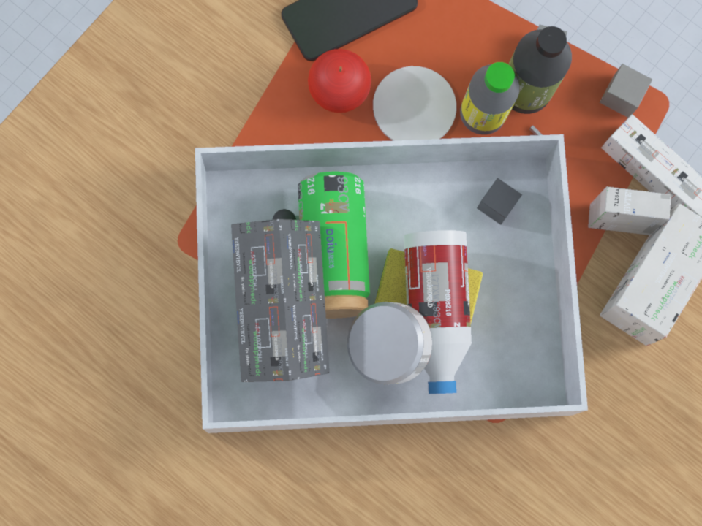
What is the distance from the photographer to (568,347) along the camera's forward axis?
131.9cm

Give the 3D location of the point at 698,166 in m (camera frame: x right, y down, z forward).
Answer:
(0.657, -0.182, 2.300)

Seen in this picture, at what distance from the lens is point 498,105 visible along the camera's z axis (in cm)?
131.2

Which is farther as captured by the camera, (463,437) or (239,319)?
(463,437)

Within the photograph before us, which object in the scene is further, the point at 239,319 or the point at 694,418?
the point at 694,418

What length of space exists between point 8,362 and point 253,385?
26.9 cm

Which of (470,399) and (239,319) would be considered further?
(470,399)

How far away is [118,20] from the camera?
1.412 meters

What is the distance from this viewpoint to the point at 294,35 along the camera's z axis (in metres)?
1.408

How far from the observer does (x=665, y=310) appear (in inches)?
50.96

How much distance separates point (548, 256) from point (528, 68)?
216mm

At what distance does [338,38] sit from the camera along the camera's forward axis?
140.9 cm

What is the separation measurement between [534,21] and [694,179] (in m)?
1.058

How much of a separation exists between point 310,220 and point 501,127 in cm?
27.9

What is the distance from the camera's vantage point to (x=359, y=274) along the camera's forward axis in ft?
4.252

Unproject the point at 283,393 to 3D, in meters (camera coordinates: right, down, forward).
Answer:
(-0.074, 0.143, 1.331)

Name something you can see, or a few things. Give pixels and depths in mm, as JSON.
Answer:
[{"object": "block", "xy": [499, 201], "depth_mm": 1349}, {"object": "phone", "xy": [338, 22], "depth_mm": 1413}]

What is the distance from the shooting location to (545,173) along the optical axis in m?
1.392
